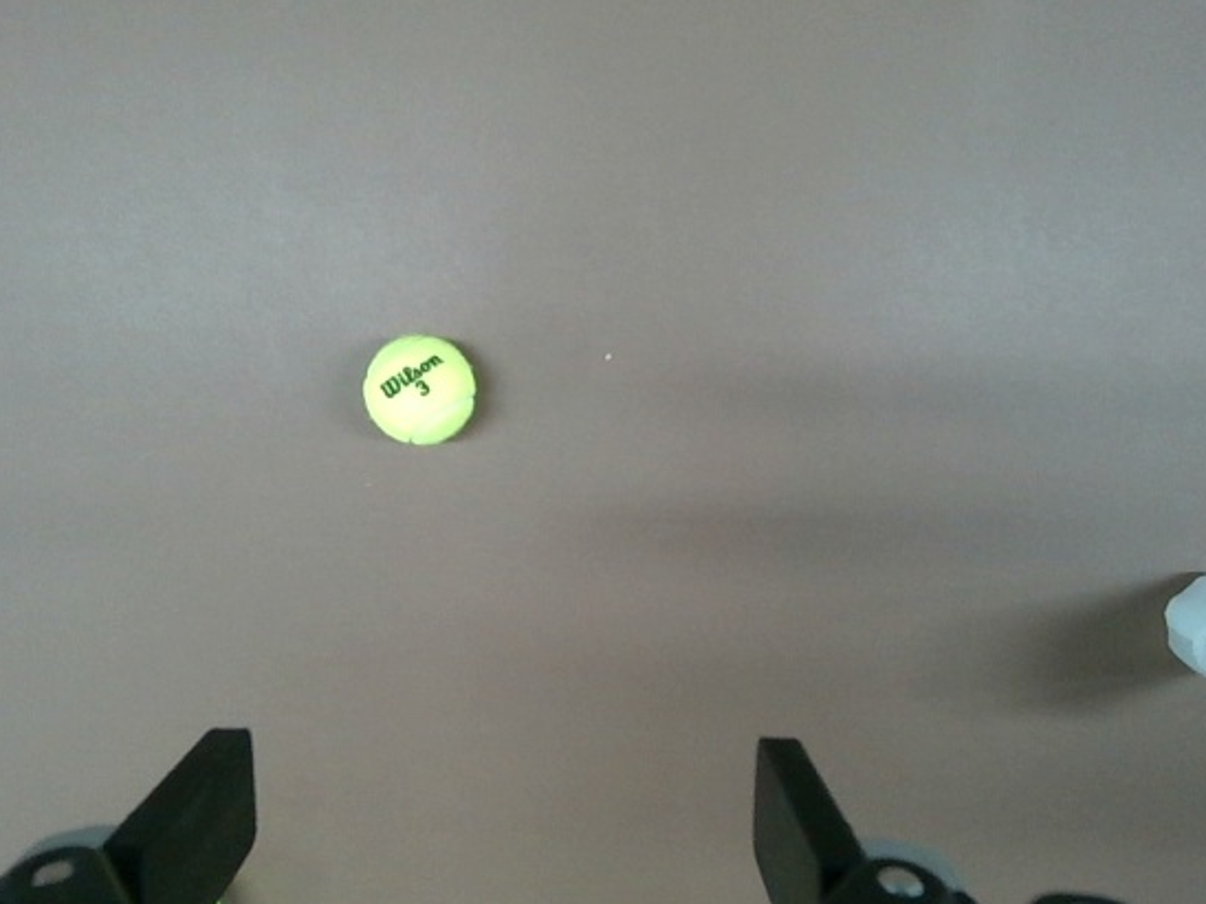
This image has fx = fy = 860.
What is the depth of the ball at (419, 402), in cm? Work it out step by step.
Actual size ~ 6.8 cm
Endpoints: (419, 335), (419, 445)
Apparent size = 445 - 335 = 110 px
Depth = focal length * actual size / apparent size = 860 * 6.8 / 110 = 53.2 cm
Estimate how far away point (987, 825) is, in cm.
63.1
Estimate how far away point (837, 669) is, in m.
0.609
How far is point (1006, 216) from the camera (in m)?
0.559
